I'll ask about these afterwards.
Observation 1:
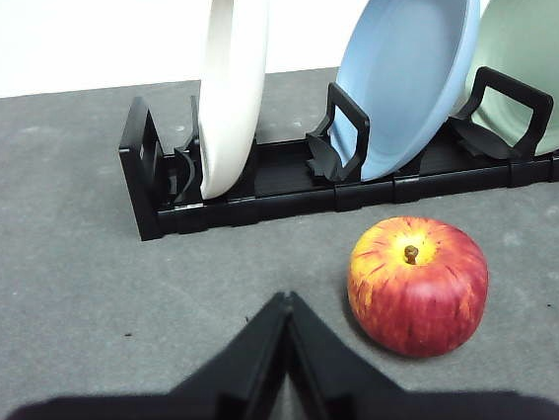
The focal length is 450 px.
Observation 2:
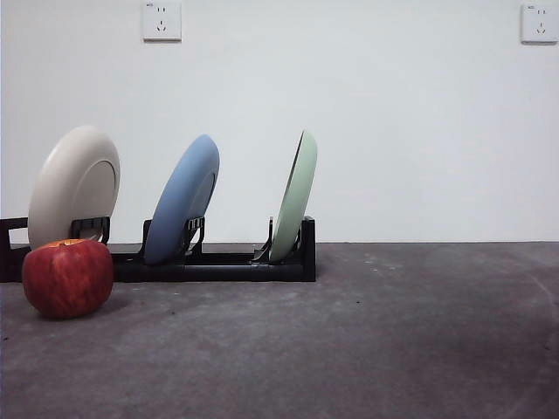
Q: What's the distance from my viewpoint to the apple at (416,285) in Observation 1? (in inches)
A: Approx. 8.6 inches
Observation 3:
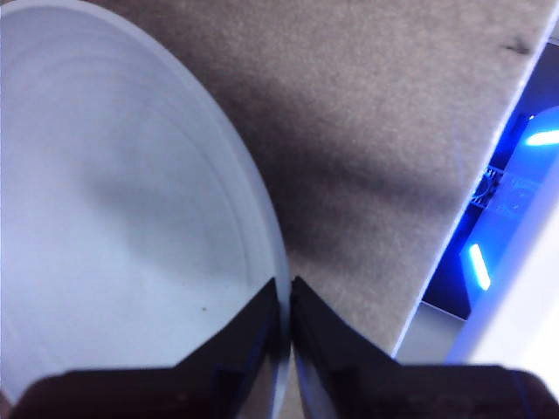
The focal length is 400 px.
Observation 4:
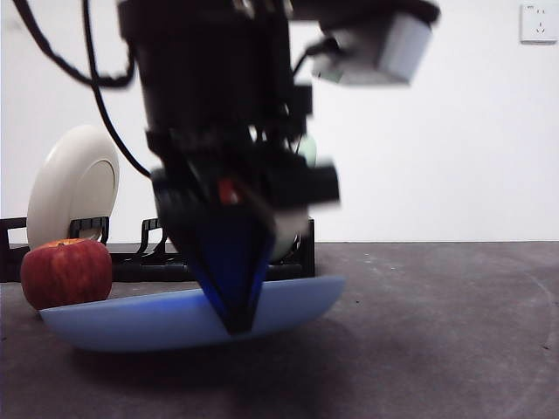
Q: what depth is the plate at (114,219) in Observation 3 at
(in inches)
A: Approx. 7.3 inches
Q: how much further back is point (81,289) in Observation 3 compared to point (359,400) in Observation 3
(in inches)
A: Approx. 5.8 inches
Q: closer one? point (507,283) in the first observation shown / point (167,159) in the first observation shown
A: Point (507,283) in the first observation shown
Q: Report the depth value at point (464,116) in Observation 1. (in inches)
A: Approx. 18.4 inches
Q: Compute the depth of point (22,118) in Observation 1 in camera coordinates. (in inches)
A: Approx. 23.5 inches
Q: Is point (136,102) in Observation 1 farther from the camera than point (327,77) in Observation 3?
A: Yep
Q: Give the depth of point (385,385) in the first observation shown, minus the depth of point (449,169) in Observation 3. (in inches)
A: -3.1 inches
